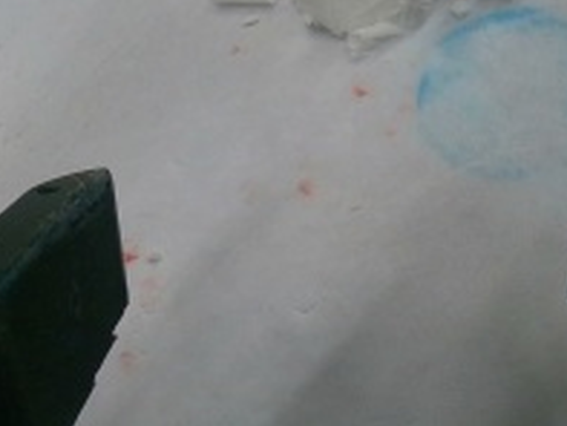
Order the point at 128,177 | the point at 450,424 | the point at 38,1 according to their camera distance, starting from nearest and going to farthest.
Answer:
the point at 450,424, the point at 128,177, the point at 38,1

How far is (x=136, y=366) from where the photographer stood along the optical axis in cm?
13.6

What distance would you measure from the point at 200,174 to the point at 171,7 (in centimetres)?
6.6

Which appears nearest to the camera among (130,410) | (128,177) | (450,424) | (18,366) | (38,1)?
(18,366)

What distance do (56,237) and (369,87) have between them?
9.2 centimetres

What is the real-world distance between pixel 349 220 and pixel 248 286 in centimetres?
2.6

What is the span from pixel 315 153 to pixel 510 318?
60mm

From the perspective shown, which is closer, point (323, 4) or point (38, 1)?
point (323, 4)

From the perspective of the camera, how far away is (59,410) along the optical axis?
8.6cm

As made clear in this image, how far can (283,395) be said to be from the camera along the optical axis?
0.400 ft

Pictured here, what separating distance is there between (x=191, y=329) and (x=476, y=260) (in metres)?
0.06

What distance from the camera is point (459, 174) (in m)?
0.13

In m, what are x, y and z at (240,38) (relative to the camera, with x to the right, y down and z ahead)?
(-0.012, -0.049, 0.179)

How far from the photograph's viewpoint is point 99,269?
101 millimetres

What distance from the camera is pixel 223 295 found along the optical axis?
0.14 meters

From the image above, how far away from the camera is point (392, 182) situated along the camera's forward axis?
13.9cm

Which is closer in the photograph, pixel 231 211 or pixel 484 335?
pixel 484 335

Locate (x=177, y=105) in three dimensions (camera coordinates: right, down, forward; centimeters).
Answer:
(-2.9, -2.9, 17.3)

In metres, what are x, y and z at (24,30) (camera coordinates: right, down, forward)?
(-0.086, -0.060, 0.215)

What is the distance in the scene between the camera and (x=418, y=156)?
0.14 meters

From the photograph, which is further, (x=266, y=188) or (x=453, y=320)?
(x=266, y=188)

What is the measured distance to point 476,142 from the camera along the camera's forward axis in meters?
0.14

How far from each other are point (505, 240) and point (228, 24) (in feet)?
0.34
